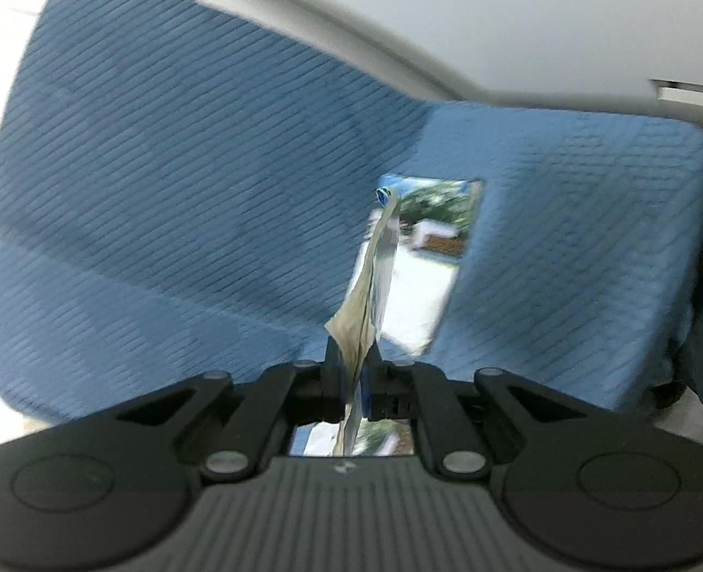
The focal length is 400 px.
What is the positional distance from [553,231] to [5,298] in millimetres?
636

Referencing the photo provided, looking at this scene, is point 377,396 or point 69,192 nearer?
point 377,396

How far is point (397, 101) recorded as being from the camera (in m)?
0.442

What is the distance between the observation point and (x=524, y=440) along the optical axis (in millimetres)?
62

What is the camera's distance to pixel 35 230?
34.3cm

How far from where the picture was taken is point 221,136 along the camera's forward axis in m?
0.395

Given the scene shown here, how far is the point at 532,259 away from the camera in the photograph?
0.301m

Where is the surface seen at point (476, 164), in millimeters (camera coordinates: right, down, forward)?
(124, -117, 369)

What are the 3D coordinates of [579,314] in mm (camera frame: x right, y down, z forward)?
(166, 24, 259)

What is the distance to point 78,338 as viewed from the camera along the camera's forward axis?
458 mm

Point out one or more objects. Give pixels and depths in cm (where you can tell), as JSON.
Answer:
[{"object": "photo-covered booklet", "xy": [427, 265], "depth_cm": 40.4}, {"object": "crumpled printed sheet", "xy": [368, 288]}]

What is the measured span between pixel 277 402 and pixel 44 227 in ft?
1.417

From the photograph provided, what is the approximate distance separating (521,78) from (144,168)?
1.517ft

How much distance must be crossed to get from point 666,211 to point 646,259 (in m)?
0.037

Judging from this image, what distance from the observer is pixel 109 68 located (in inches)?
12.10

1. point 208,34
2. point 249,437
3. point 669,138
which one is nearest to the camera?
point 249,437

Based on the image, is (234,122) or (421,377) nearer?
(421,377)

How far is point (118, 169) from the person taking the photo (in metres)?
0.365
